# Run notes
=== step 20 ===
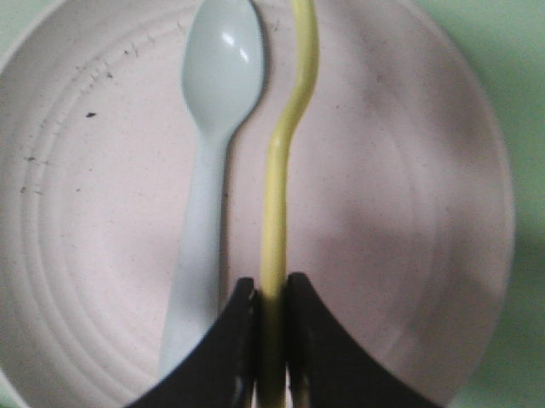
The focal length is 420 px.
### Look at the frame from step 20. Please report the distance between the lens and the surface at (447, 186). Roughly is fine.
Its depth is about 15 centimetres.

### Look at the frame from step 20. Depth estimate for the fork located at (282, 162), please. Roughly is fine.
Close to 12 centimetres.

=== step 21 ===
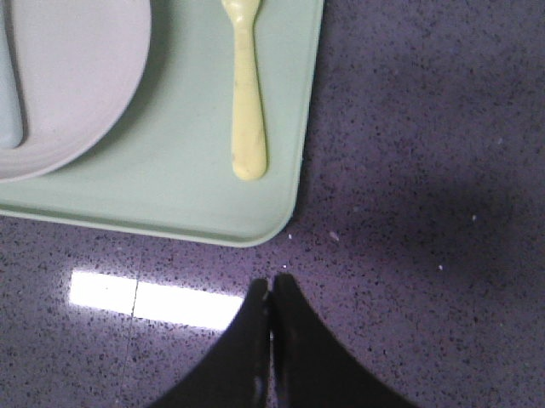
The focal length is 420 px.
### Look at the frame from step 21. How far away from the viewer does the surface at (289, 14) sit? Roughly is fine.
Maybe 28 centimetres.

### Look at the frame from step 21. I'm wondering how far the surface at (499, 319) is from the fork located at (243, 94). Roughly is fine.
Best guess: 21 centimetres.

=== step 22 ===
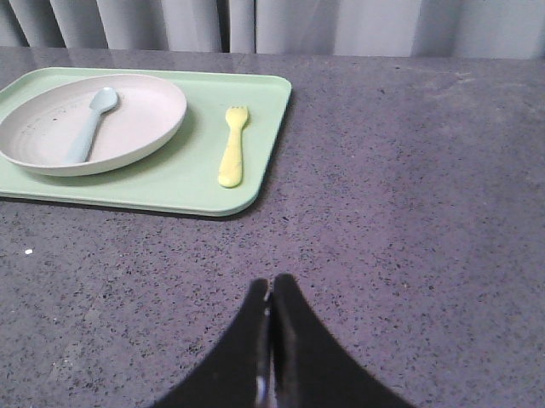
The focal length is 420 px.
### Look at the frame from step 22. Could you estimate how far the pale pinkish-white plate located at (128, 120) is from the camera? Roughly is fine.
Estimated at 48 centimetres.

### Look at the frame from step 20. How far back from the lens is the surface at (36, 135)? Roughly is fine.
16 centimetres.

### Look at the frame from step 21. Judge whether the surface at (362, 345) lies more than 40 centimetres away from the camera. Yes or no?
No.

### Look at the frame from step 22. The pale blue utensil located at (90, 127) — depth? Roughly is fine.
47 centimetres or so.

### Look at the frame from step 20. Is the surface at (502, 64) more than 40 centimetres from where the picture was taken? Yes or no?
No.

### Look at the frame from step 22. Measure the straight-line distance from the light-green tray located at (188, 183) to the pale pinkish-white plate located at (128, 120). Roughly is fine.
~14 centimetres

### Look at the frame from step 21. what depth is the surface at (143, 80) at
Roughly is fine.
About 28 centimetres from the camera.

